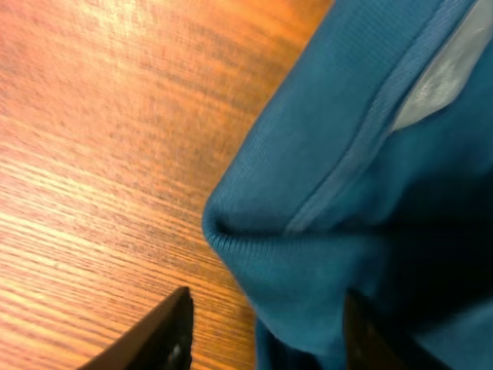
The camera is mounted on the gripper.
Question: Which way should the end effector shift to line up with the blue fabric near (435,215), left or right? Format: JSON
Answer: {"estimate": "right"}

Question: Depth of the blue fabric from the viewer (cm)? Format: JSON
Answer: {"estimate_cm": 11.9}

